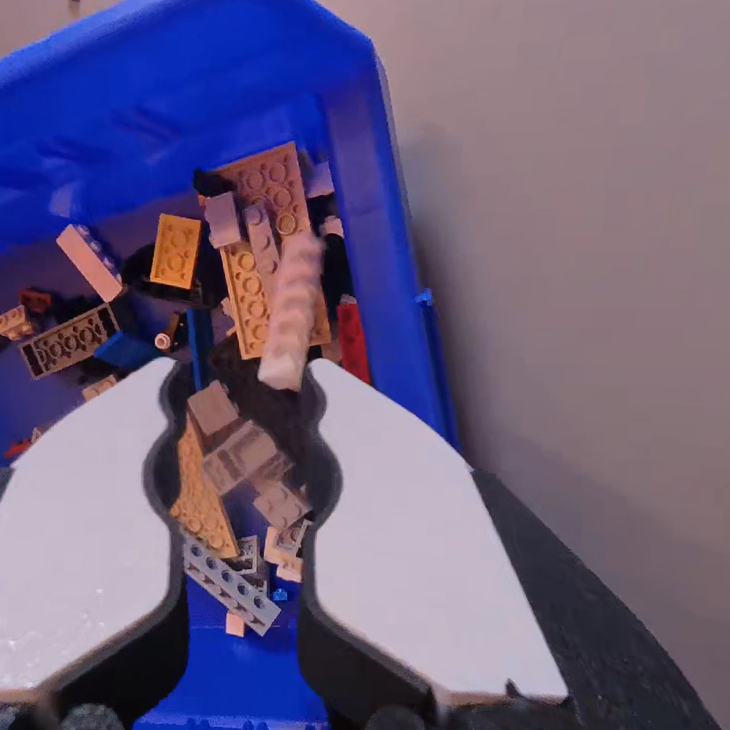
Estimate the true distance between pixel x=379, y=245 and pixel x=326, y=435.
about 73 mm

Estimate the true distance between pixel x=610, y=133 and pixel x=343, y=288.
about 89 mm

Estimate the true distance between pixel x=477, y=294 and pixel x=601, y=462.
about 70 mm

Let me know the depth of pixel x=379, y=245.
about 161 mm

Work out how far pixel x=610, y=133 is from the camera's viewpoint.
about 197 mm

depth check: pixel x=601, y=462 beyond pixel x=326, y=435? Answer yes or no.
yes

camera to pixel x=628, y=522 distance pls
about 219 mm

